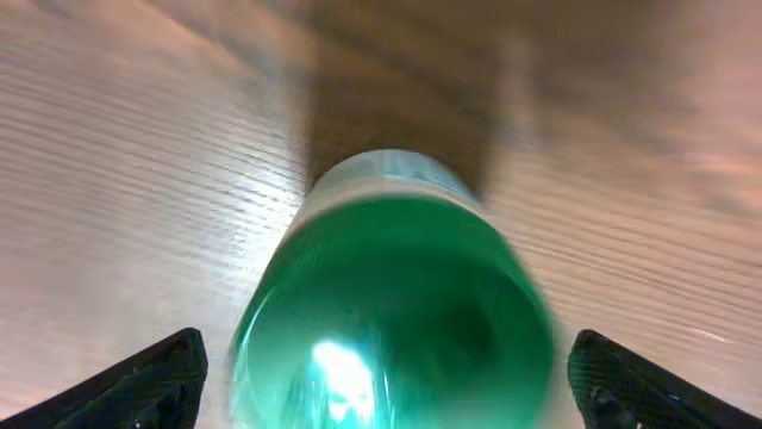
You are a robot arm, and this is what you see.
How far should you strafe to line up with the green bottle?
right by 0.003 m
